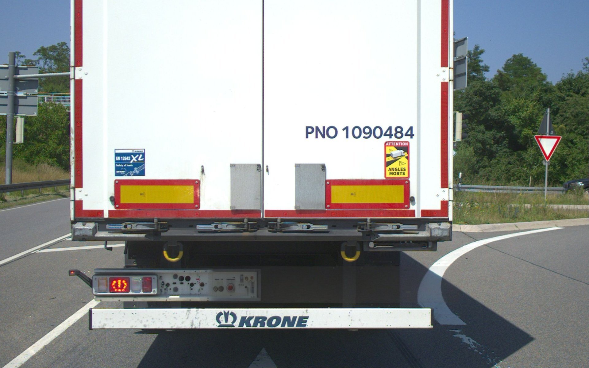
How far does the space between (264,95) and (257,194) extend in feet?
2.33

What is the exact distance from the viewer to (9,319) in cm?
1030

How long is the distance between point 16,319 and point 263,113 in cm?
427

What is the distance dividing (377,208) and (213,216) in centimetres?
109

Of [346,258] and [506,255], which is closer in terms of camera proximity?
[346,258]

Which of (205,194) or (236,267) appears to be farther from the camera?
(236,267)

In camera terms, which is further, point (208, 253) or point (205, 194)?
point (208, 253)

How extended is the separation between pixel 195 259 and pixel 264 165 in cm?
167

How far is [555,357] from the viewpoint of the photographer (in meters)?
8.54

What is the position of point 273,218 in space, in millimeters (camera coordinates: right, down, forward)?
(-128, 251, 6969)

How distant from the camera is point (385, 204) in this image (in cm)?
697

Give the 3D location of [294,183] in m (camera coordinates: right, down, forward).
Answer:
(0.01, 0.03, 7.37)

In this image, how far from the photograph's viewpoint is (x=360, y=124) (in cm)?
742

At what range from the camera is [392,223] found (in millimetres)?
6975

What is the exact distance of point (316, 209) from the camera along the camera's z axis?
7.29 m

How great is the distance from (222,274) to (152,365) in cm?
243

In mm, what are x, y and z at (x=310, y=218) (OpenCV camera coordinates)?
(120, 254, 6968)

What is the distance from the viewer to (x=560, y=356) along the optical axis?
341 inches

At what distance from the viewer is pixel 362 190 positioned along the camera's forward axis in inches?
275

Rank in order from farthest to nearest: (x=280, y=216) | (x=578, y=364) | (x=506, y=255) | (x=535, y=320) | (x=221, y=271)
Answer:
(x=506, y=255), (x=535, y=320), (x=221, y=271), (x=578, y=364), (x=280, y=216)

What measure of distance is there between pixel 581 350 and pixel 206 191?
3779 millimetres

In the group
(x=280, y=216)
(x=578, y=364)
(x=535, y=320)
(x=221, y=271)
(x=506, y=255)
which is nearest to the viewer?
(x=280, y=216)

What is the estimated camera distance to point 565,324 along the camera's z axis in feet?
34.1
